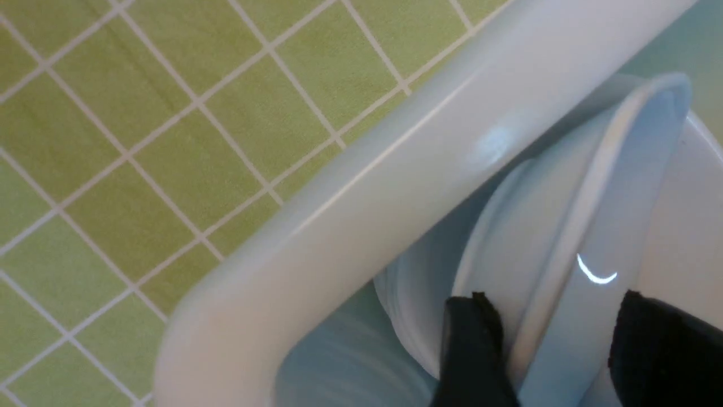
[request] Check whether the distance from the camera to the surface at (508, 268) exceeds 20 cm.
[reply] no
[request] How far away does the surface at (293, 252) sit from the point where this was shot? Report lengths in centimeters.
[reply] about 9.3 cm
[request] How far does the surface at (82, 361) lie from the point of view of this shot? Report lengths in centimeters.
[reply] about 23.7 cm
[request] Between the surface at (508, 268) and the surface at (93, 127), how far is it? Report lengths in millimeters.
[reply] about 185 mm
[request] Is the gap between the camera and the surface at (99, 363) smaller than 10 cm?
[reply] no
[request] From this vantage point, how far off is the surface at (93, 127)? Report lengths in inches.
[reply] about 8.5 in
